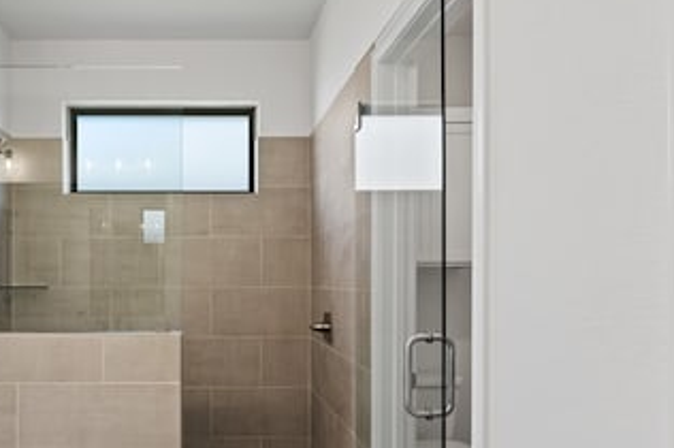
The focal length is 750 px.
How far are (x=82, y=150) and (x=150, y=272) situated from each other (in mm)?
539

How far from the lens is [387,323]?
101 inches

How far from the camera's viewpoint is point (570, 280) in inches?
52.4

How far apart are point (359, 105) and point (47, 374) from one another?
155cm

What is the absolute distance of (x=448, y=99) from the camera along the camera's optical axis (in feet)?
6.60

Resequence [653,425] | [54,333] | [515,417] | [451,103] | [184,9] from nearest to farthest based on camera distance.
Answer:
[653,425]
[515,417]
[451,103]
[54,333]
[184,9]

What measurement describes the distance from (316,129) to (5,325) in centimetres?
221

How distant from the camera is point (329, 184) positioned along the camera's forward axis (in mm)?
3780

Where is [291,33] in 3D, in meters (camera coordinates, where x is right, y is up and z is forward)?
(-0.28, 1.10, 4.49)

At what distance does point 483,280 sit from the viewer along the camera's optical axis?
1693mm

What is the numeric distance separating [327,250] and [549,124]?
244 centimetres

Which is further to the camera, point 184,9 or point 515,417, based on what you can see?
point 184,9

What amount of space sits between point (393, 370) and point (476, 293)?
831mm

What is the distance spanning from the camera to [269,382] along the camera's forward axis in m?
4.45

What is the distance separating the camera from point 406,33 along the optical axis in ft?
7.84

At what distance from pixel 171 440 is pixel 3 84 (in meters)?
1.56

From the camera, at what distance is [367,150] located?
2835 mm

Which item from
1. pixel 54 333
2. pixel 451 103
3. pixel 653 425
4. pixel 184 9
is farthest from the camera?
pixel 184 9

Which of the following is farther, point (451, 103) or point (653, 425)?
point (451, 103)

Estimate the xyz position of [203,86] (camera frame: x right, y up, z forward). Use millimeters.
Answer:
(-819, 834, 4582)

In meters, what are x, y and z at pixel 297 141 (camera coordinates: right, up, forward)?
(-0.25, 0.49, 4.61)

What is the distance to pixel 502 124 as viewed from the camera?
1640mm

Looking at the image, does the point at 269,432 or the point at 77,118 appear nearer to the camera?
the point at 77,118
